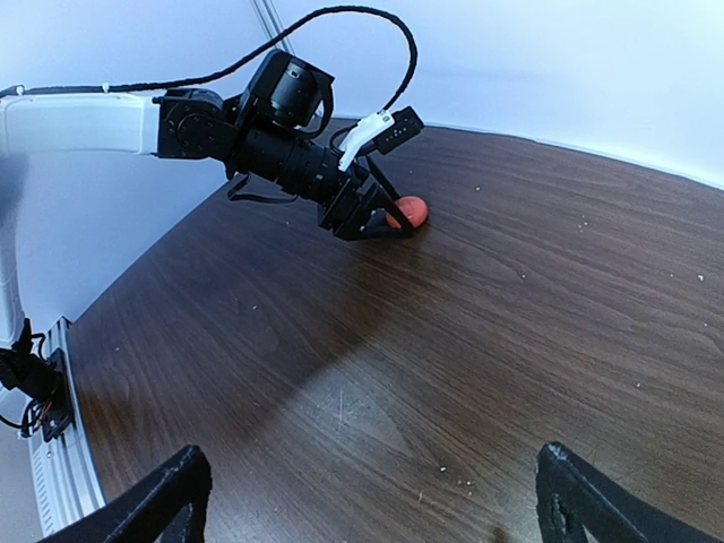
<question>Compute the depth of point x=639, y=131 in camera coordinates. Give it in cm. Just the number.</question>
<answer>38.3</answer>
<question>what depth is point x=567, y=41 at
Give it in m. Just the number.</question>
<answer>0.377</answer>
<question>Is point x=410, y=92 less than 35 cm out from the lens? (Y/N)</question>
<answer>N</answer>
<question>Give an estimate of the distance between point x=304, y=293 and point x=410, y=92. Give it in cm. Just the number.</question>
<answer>41.5</answer>
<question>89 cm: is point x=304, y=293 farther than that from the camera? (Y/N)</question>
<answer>N</answer>
